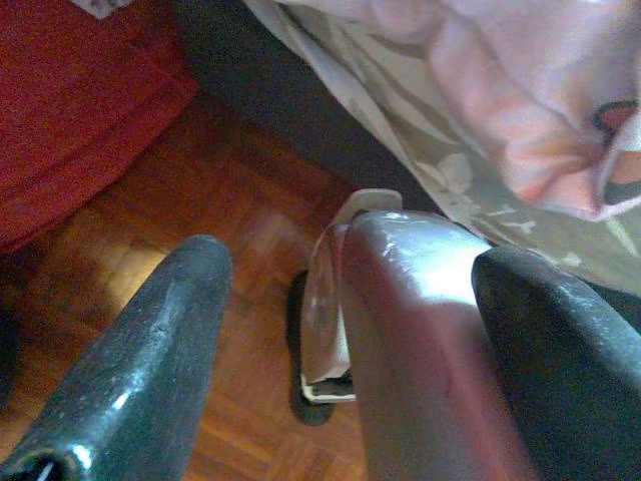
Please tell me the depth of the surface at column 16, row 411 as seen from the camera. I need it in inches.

The surface at column 16, row 411 sits about 20.3 in away.

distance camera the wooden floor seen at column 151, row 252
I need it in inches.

About 21.9 in.

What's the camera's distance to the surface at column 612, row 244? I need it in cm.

Roughly 28.8 cm.

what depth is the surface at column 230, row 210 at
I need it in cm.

I'd estimate 57.5 cm.

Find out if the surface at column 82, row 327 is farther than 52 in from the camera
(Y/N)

N.

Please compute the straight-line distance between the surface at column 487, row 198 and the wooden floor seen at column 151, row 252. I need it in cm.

Estimated: 44.2 cm.

